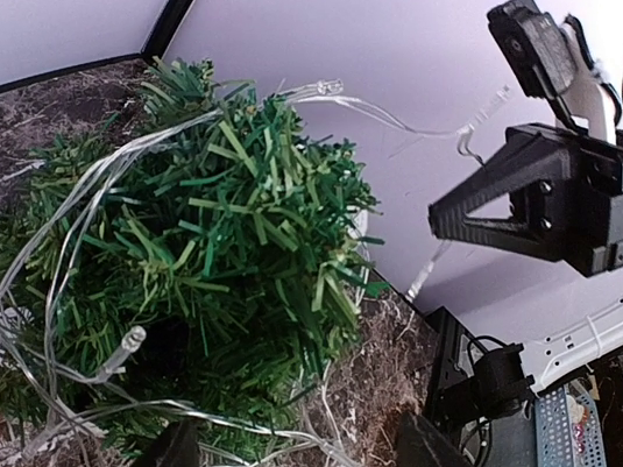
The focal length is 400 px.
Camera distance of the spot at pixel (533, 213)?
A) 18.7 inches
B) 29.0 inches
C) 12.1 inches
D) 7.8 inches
D) 7.8 inches
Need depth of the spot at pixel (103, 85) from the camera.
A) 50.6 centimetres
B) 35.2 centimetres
A) 50.6 centimetres
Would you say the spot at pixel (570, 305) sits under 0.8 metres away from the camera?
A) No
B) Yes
B) Yes
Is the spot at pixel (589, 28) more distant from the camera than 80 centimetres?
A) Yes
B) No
B) No
